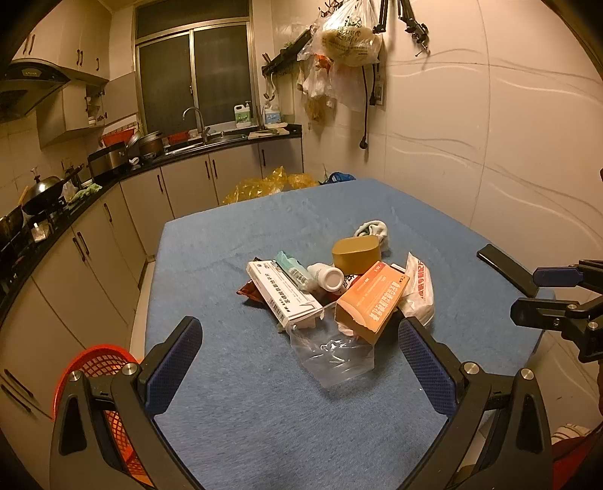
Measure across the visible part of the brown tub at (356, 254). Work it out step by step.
Actual span ≈ 6.6 cm
Opposite edges: (332, 258), (381, 251)
Apparent span = √((381 − 332)² + (258 − 251)²) = 49 px
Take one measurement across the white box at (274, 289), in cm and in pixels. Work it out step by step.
Actual span ≈ 12.4 cm
Opposite edges: (248, 262), (312, 327)
Apparent span = √((312 − 248)² + (327 − 262)²) = 91 px
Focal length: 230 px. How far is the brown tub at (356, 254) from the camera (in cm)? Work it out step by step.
Depth = focal length × actual span / apparent span = 230 × 6.6 / 49 = 31.0 cm
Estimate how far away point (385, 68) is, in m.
0.64
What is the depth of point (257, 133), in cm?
154.7
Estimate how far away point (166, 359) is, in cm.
7.1
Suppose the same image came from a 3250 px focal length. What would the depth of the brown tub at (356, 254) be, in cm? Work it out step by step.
Depth = focal length × actual span / apparent span = 3250 × 6.6 / 49 = 437.8 cm
